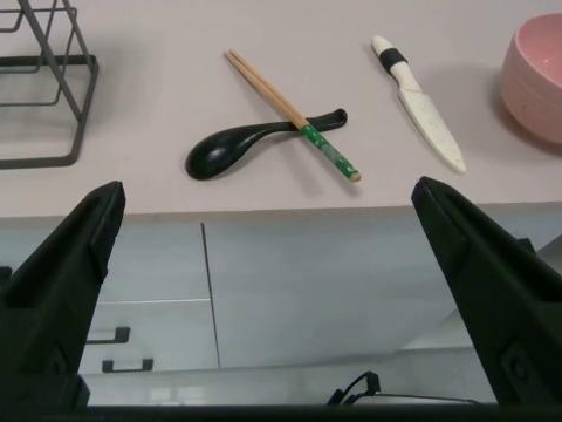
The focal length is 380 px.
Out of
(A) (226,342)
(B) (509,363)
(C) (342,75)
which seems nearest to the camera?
(B) (509,363)

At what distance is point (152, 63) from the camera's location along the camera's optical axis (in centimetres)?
42.2

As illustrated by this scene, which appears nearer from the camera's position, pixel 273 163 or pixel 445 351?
pixel 273 163

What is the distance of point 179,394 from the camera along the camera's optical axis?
909 millimetres

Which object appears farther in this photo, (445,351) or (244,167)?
(445,351)

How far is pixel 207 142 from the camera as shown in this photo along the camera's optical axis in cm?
31.9

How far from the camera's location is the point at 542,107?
0.353 m

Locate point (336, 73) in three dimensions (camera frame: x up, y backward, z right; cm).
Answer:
(15.4, -43.7, 6.0)

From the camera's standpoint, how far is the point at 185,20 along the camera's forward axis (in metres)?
0.479

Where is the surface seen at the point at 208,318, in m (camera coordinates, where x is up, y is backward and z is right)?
(-0.159, -0.560, -0.109)

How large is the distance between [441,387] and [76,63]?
1065 millimetres

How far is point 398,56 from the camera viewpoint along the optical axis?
44.1 cm

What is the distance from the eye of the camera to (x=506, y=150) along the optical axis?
0.386 m

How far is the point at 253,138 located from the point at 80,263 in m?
0.252

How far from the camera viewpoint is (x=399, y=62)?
1.434 ft

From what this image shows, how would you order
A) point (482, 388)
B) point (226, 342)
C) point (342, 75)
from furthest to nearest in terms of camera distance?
point (482, 388)
point (226, 342)
point (342, 75)

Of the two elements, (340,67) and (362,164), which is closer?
(362,164)

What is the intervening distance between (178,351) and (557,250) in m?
0.762

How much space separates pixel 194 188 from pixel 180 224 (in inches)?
1.58

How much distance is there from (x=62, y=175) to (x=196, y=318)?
312mm

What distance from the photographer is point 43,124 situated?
0.352 metres

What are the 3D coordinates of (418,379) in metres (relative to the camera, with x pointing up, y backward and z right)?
(-0.430, -1.006, 0.347)

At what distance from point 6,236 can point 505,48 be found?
23.74 inches
